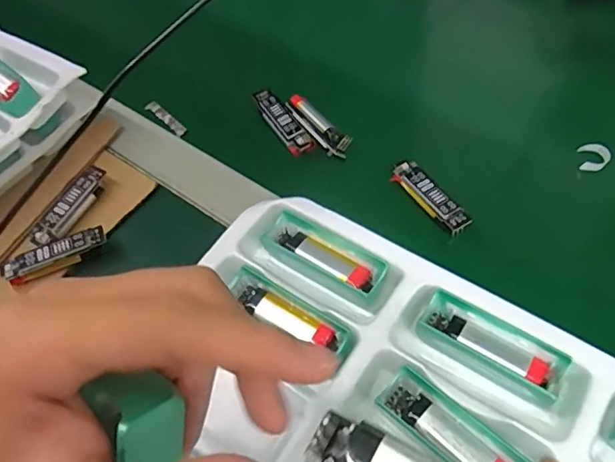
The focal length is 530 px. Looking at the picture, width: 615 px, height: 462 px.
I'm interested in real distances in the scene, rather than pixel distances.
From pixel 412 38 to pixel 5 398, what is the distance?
0.871 metres

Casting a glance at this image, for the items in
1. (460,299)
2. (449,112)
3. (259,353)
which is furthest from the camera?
(449,112)

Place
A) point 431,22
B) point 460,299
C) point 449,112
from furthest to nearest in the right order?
1. point 449,112
2. point 431,22
3. point 460,299

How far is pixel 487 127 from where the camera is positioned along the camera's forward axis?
101.9cm

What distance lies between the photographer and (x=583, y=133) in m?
1.023

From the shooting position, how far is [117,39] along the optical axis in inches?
48.87

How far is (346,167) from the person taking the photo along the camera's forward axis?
1070mm

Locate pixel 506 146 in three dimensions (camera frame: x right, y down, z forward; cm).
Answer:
(39.5, -16.8, 105.0)

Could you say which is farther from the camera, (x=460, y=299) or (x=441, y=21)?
(x=441, y=21)

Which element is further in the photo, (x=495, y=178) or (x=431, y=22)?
(x=495, y=178)

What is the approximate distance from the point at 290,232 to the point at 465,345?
12.9cm

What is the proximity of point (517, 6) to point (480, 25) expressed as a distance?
0.061 m

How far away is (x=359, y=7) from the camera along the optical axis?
2.680 feet

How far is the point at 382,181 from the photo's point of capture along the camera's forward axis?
43.37 inches

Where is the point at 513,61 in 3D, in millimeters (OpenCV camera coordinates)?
(363, -298, 930)

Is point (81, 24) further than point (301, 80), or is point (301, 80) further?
point (81, 24)

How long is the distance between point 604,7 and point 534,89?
0.169 meters

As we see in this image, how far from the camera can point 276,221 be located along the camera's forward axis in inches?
13.68

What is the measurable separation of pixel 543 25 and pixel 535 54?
55 millimetres

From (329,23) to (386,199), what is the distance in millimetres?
422

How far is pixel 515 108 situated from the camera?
3.264 ft

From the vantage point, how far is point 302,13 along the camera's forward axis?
2.631ft

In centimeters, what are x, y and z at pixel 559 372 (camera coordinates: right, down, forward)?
(13.6, 7.6, 28.4)
